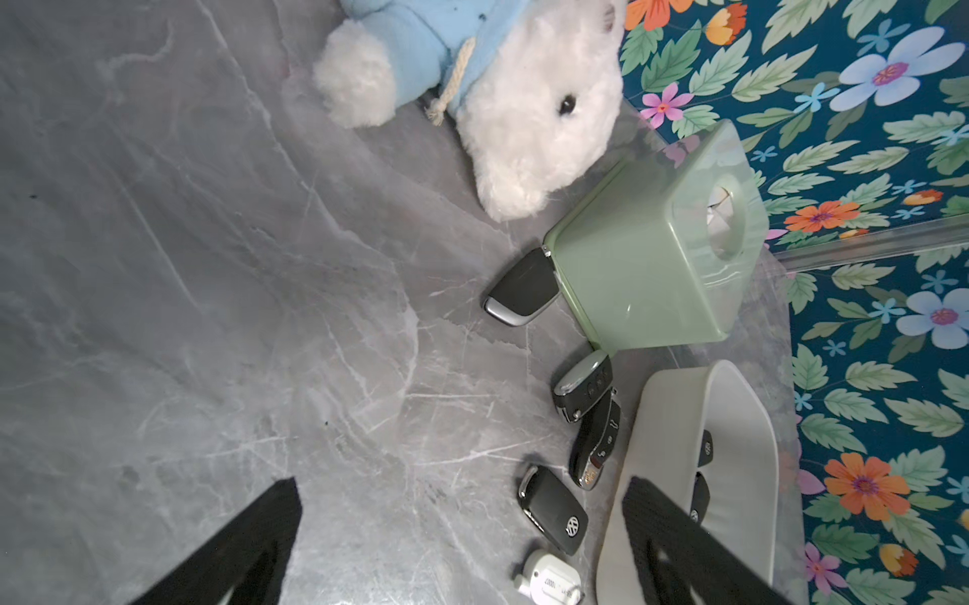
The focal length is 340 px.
Give me the range from the camera to the car key seen at x=550, y=505. Give it in centimeters.
Answer: ~24 cm
Quick check: the car key seen at x=550, y=505 wider than 1 cm?
Answer: yes
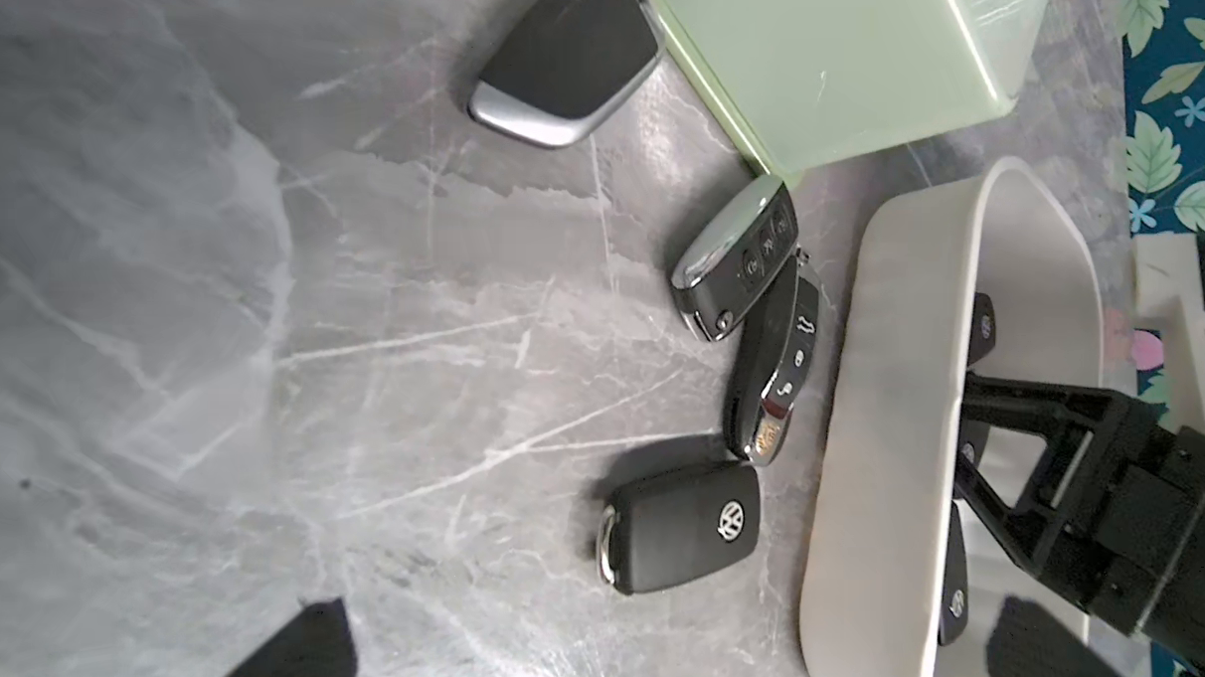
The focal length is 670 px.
Give me the range from the camera to the car key seen at x=680, y=520. Give it in centimeters.
Answer: ~22 cm
